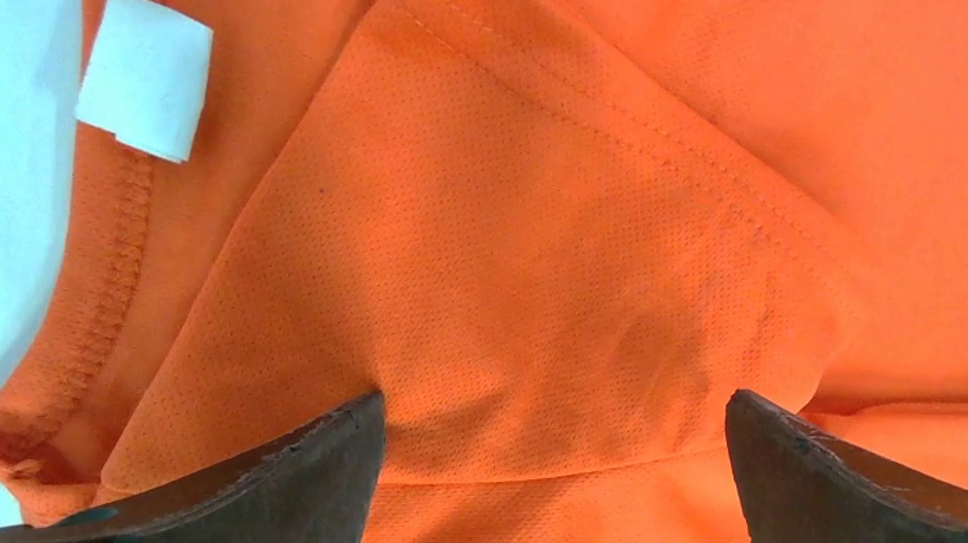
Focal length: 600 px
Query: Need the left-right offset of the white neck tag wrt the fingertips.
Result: left by 7.6 centimeters
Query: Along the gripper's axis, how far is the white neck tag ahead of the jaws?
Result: 2.7 centimeters
